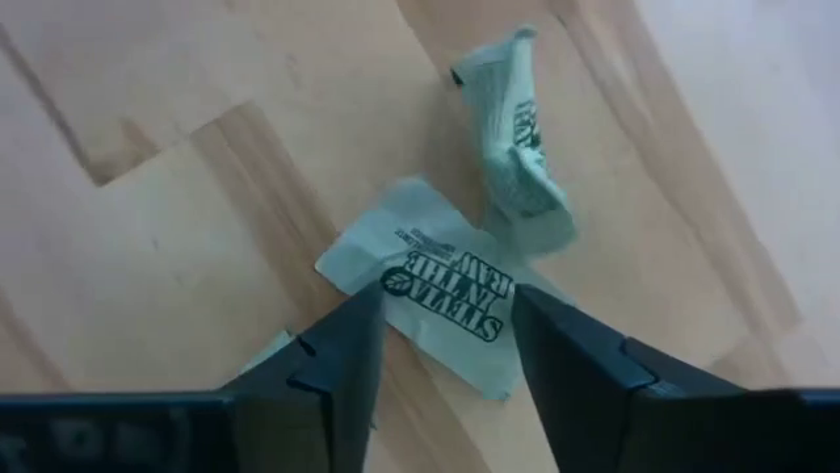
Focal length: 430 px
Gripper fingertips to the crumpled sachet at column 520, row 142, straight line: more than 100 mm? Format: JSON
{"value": false}
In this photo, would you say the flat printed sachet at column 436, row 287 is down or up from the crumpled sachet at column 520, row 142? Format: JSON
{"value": "down"}
